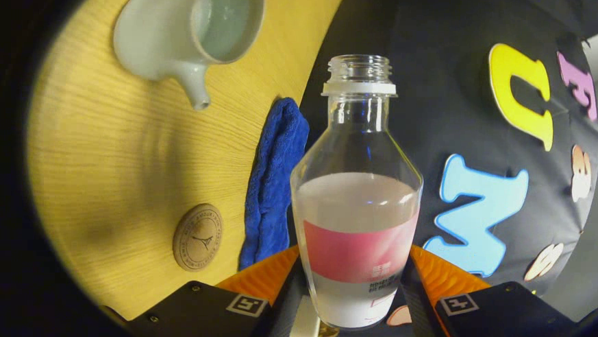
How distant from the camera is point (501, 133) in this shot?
33.1 centimetres

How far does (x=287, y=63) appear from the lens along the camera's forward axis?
0.356m

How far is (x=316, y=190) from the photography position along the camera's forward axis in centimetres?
7.7

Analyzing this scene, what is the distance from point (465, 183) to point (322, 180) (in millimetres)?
445

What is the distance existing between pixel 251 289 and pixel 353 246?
2.24 inches

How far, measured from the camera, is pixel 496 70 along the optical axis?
31.3 centimetres

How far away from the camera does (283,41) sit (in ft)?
1.037

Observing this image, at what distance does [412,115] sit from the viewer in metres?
0.387

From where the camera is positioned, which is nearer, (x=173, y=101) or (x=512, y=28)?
(x=173, y=101)

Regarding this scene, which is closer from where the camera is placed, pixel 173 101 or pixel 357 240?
pixel 357 240

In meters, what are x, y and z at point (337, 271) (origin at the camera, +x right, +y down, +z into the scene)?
(0.013, 0.048, 0.079)

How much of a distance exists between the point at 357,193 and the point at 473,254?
1.800 feet

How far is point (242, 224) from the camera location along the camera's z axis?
1.128 ft

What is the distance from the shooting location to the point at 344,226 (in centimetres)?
7.1

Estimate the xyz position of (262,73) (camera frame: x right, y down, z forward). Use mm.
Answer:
(-64, -160, 300)

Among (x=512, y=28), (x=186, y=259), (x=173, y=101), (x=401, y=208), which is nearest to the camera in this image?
(x=401, y=208)

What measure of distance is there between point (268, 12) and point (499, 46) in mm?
593

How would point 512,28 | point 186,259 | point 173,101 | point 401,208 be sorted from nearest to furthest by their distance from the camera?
point 401,208
point 173,101
point 186,259
point 512,28

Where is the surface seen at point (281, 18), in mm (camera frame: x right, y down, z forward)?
(-46, -266, 273)

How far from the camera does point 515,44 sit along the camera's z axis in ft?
0.942

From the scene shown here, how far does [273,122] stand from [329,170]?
0.276 meters

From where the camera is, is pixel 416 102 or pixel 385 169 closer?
pixel 385 169

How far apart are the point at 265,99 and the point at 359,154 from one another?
29.5 cm
